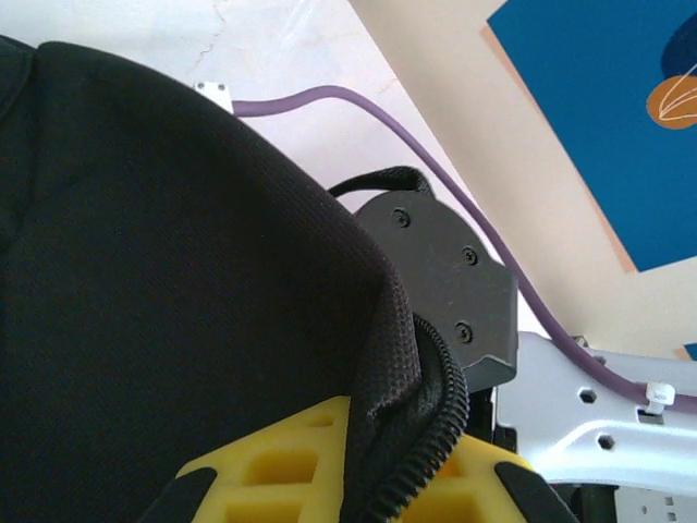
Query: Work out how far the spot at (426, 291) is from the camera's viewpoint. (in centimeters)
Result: approximately 12.2 cm
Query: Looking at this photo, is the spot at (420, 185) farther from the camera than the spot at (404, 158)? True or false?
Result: false
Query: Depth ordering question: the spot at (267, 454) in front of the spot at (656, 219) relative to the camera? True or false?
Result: true
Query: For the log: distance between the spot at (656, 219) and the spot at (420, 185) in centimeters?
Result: approximately 57.4 cm
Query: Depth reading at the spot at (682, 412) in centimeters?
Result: approximately 16.4 cm
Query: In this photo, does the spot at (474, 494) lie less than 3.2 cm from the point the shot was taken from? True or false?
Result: false
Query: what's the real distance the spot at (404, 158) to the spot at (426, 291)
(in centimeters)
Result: approximately 49.1 cm
